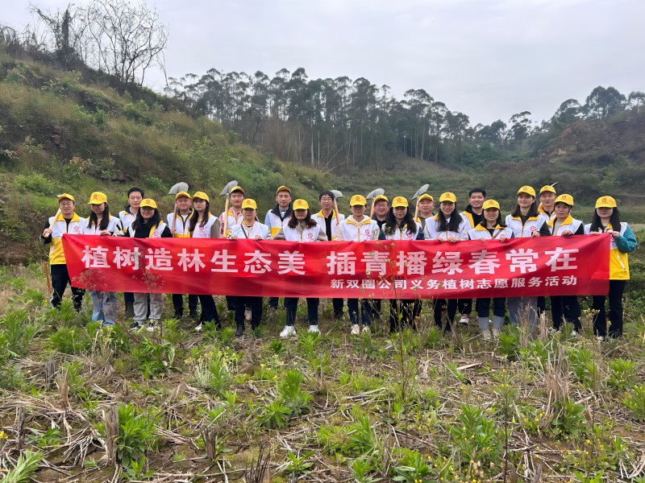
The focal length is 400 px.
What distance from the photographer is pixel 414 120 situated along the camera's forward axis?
58312 millimetres

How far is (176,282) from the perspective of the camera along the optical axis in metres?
5.17

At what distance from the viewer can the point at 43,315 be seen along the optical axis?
15.9ft

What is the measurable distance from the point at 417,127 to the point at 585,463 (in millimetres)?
59616

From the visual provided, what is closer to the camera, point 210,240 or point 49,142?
point 210,240

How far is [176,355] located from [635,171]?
118 feet

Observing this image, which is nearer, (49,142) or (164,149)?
(49,142)

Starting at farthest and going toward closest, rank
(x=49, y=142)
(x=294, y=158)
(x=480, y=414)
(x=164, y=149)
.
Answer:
(x=294, y=158)
(x=164, y=149)
(x=49, y=142)
(x=480, y=414)

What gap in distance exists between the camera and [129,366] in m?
3.90

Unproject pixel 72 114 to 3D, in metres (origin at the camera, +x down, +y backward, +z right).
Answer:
(-4.86, -15.48, -9.55)

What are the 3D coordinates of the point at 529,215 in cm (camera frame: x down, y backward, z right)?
(-34, -525, 268)

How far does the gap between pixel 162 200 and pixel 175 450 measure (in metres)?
12.8

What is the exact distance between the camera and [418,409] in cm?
315

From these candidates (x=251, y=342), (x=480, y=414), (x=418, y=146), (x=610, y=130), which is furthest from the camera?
(x=418, y=146)

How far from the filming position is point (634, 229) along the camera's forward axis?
48.2 ft

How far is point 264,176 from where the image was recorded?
2148cm

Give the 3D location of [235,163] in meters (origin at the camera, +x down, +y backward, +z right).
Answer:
(-4.14, -21.50, -4.65)

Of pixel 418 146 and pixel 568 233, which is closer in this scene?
pixel 568 233

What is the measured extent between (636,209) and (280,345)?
27236 millimetres

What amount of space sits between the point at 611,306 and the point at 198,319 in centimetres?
519

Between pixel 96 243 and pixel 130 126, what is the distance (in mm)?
14102

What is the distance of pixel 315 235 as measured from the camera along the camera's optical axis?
17.5 feet

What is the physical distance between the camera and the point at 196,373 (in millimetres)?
3643
